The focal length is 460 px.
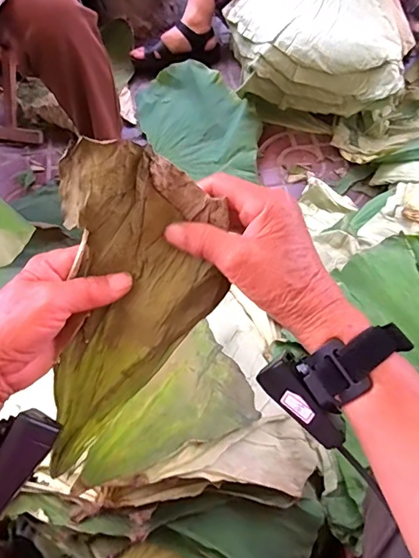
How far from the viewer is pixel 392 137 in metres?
0.975

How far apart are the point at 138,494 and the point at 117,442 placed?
0.061m

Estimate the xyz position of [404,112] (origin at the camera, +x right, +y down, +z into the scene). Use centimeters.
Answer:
(43.2, -36.9, 99.6)

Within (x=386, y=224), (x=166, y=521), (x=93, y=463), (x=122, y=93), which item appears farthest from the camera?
(x=122, y=93)

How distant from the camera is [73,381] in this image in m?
0.342

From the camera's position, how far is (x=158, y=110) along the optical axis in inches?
41.21

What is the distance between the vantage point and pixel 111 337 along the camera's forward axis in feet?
1.115

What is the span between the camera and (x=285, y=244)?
297 millimetres

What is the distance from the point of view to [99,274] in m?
0.328

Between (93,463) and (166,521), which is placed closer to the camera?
(93,463)

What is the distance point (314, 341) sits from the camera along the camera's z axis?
0.975ft

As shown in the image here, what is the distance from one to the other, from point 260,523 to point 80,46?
66.4 cm

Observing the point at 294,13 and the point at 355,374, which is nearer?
the point at 355,374

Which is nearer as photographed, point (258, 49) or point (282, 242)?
point (282, 242)

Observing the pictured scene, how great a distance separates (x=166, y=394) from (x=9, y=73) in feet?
2.788

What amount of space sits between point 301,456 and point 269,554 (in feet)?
0.358

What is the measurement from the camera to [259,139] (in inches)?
40.32

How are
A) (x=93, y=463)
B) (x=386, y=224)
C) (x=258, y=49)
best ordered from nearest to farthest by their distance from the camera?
1. (x=93, y=463)
2. (x=386, y=224)
3. (x=258, y=49)

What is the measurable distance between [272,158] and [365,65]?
0.845ft

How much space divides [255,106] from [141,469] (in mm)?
838

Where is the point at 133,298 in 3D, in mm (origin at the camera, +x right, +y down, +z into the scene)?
(-55, 14, 334)

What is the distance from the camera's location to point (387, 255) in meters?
0.769

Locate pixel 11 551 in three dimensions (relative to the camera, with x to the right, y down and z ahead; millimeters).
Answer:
(-256, 351, 614)
